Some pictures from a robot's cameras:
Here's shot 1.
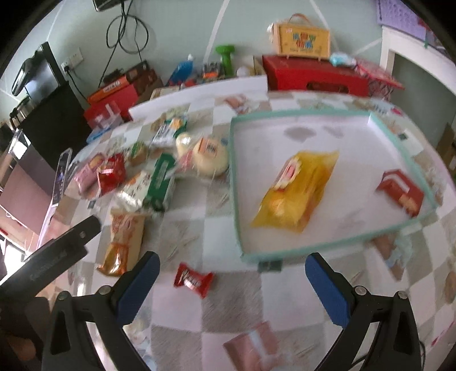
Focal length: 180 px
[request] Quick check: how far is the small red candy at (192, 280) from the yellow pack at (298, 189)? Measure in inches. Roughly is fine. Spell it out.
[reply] five inches
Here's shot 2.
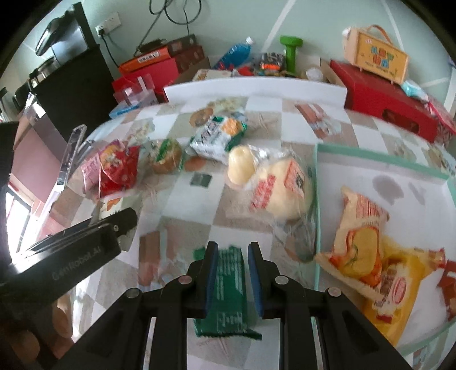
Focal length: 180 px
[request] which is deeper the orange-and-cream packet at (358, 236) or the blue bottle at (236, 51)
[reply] the blue bottle
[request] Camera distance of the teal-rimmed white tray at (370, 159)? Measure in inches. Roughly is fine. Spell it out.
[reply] seven inches
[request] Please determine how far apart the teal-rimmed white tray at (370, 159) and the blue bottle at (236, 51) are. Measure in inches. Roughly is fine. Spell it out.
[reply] nineteen inches
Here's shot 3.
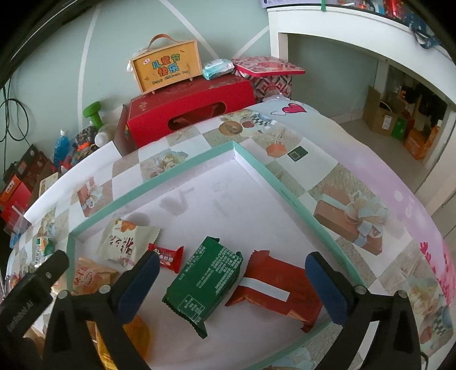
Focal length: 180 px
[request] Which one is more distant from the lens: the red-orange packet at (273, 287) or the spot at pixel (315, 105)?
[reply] the spot at pixel (315, 105)
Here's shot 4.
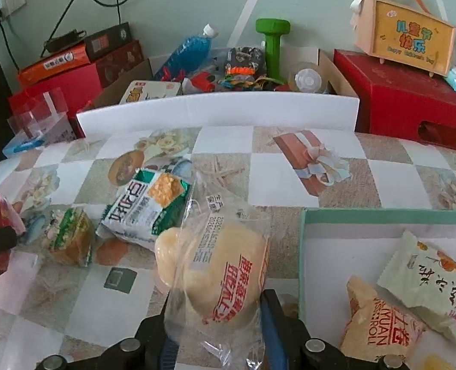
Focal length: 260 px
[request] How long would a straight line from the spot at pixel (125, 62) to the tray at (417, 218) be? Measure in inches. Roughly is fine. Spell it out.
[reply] twenty-three inches
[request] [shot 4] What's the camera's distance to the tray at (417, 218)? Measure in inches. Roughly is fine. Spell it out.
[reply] seven inches
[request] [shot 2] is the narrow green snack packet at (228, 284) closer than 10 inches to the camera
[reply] yes
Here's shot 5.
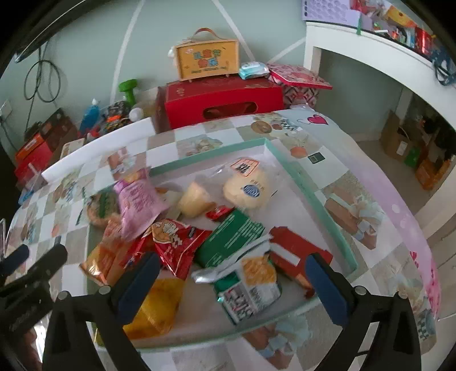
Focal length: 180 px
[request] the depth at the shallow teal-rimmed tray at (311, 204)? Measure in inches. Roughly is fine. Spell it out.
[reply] eight inches
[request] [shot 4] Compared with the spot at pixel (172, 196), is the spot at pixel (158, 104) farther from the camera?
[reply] yes
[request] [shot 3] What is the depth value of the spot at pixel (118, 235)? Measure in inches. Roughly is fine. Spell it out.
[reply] seven inches
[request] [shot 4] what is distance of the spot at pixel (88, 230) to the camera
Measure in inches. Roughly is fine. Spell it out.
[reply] eight inches
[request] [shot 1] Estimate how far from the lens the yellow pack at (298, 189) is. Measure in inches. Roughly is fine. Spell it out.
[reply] six inches
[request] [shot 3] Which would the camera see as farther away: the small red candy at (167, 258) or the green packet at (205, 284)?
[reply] the small red candy
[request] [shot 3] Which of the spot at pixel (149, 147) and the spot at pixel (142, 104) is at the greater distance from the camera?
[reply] the spot at pixel (142, 104)
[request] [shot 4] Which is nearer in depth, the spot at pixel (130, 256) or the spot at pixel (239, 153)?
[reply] the spot at pixel (130, 256)
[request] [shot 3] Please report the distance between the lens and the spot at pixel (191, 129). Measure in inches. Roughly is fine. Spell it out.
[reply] twelve inches
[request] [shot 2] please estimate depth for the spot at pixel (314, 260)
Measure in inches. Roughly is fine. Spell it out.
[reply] five inches
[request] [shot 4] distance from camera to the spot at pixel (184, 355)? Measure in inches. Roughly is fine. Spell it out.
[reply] five inches
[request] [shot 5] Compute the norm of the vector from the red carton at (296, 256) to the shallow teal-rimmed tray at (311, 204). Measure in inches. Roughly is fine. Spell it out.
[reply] three inches
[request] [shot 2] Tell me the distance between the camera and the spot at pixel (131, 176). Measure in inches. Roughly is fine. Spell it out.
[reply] eight inches
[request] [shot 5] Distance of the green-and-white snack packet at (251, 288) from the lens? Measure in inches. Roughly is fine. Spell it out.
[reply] five inches
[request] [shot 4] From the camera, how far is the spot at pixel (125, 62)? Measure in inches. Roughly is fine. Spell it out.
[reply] twenty inches
